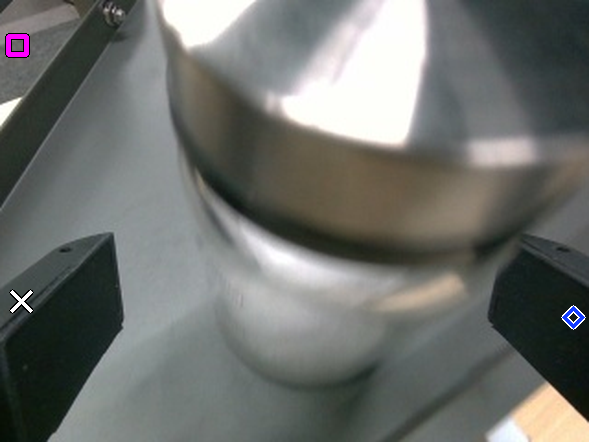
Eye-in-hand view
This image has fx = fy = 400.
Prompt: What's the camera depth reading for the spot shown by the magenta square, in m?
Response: 1.476 m.

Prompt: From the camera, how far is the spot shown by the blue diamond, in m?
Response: 0.080 m.

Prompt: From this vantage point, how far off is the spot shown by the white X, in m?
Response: 0.063 m.

